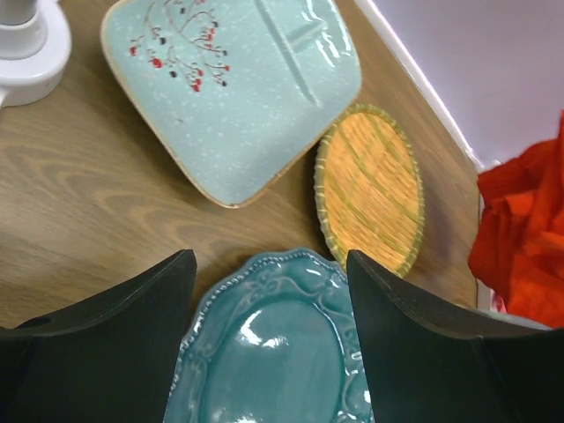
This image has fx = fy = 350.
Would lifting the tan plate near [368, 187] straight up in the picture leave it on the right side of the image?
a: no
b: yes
b: yes

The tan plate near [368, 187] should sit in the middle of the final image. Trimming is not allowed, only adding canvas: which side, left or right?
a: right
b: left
a: right

